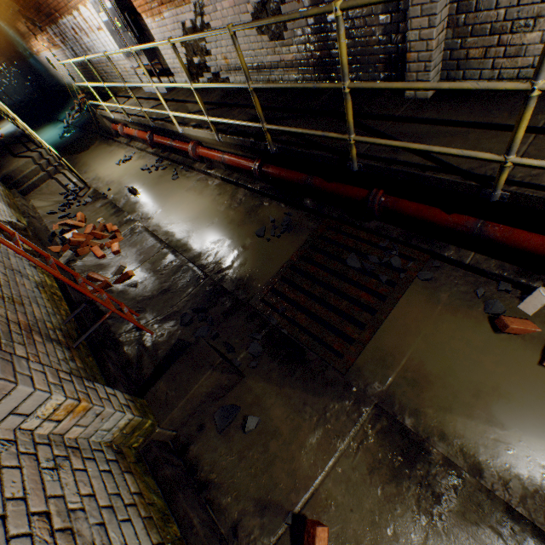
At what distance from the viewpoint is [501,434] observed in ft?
6.59

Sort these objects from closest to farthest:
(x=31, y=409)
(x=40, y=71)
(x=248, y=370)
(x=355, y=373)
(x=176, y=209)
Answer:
(x=31, y=409), (x=355, y=373), (x=248, y=370), (x=176, y=209), (x=40, y=71)

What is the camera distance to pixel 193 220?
193 inches

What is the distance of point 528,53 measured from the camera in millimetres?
2424

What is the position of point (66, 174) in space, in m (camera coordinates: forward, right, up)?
(7.32, -5.52, 2.64)

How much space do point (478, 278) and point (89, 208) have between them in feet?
24.1

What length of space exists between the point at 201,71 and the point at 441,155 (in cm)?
540

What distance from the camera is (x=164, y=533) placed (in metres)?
1.60

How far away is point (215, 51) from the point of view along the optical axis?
4.98 metres

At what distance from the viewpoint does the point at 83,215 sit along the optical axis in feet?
19.2

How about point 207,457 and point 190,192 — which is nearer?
point 207,457

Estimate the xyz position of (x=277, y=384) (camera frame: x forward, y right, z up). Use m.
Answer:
(2.59, 0.04, -1.06)

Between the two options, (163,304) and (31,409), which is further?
(163,304)

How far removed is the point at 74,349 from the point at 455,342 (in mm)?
3545

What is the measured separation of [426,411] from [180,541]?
1.97 meters

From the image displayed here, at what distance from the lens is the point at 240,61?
2832 mm

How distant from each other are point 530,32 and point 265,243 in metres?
3.27

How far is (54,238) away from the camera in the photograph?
5199 mm

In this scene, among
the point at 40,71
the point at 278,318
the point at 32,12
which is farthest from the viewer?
the point at 40,71

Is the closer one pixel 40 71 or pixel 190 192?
pixel 190 192

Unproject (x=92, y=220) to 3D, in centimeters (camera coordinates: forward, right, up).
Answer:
(582, -384, 112)

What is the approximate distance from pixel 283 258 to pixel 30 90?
75.5 ft

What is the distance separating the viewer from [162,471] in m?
1.94
